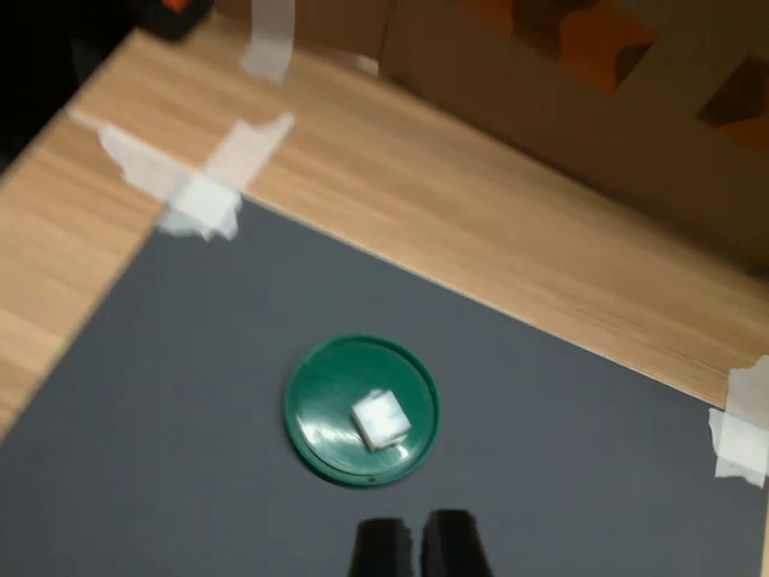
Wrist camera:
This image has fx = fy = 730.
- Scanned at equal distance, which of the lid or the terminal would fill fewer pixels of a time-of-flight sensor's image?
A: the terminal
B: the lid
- A
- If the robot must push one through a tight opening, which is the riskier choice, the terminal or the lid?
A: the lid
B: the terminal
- A
